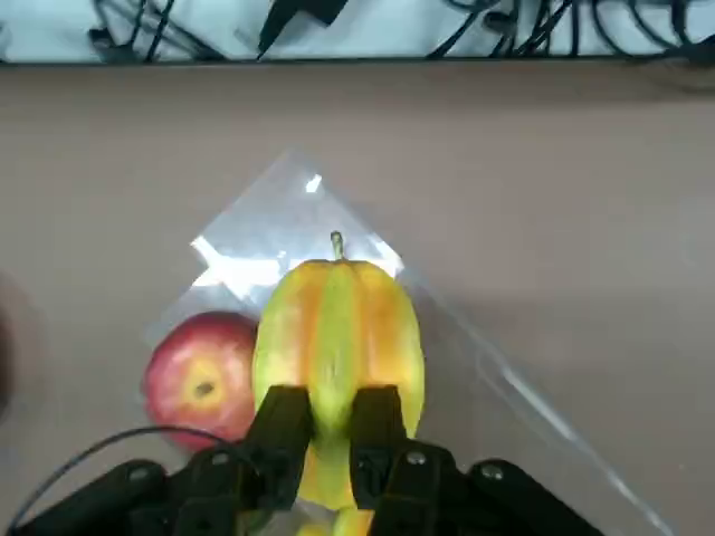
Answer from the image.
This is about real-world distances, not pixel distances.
Prompt: how far between point (29, 374) and point (560, 183)
Response: 19.5 in

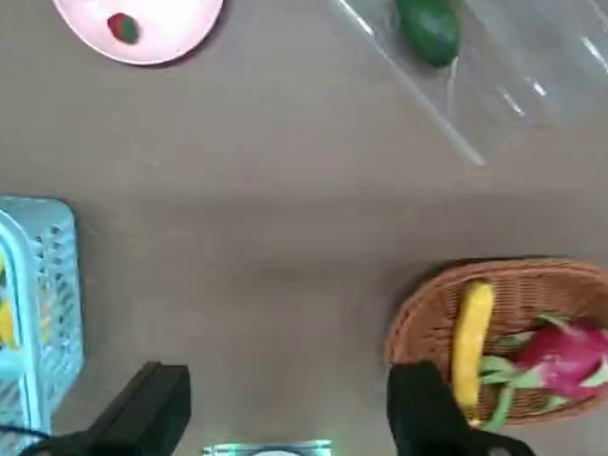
Prompt: how far between point (507, 97) and point (479, 258)
Response: 8.6 in

